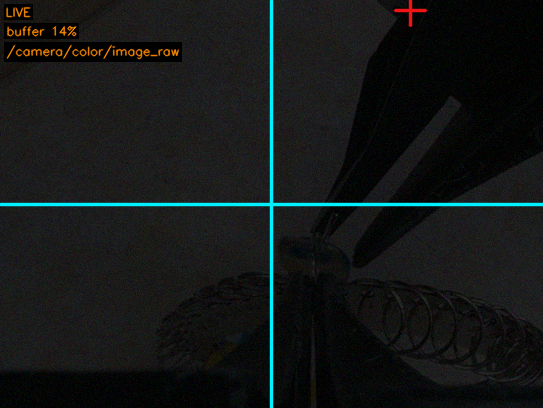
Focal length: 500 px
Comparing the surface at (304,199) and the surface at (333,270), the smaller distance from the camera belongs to the surface at (333,270).
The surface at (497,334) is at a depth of 139 mm.
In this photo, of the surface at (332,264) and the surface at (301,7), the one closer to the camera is the surface at (332,264).
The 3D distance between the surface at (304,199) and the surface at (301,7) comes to 258 mm.
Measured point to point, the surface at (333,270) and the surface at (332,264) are 2 mm apart.
